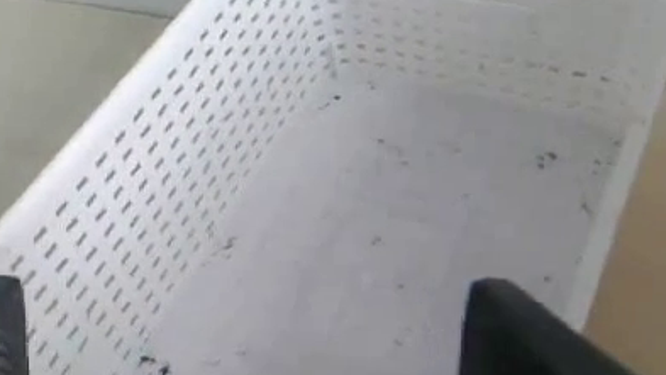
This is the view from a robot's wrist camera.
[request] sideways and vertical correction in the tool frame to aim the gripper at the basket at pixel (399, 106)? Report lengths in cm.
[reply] 6.9 to the right; 5.0 down
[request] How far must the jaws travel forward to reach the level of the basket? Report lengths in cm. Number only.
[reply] 22.8
